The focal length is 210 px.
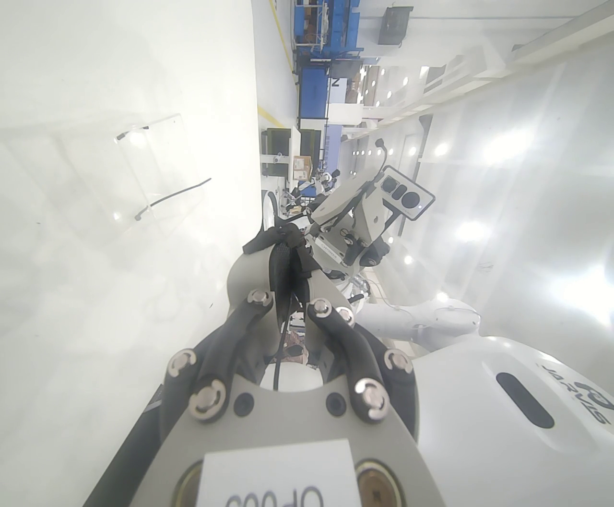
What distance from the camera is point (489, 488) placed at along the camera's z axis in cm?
23.4

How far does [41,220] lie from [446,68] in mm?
6582

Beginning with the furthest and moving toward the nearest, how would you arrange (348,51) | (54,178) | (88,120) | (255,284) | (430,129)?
(430,129) > (348,51) > (88,120) > (54,178) > (255,284)

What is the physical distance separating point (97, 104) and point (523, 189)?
5523mm

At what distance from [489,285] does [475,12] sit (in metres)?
4.873

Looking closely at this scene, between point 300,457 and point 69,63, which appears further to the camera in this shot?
point 69,63

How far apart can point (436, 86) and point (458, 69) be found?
0.427m

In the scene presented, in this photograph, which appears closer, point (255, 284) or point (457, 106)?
point (255, 284)

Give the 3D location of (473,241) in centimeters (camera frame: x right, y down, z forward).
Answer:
(363.3, -20.6, 437.4)

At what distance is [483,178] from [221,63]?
5.566 m

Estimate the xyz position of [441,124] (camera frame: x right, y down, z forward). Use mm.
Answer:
(3468, -3023, 5095)

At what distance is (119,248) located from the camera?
20.7cm

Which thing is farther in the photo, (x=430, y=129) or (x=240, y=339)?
(x=430, y=129)

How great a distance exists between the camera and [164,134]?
0.857ft

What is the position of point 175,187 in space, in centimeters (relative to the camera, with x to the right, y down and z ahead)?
(-16.1, -8.6, 28.7)

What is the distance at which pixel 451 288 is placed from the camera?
474.4 centimetres

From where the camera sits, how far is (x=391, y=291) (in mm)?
5885

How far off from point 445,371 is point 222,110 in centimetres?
61.2

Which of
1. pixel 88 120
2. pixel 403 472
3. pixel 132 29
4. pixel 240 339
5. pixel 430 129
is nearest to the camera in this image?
pixel 403 472

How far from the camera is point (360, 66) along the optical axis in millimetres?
4692

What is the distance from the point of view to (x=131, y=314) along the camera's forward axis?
22.6cm

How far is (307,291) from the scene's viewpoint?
0.360 ft

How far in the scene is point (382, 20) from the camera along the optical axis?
402.6 centimetres
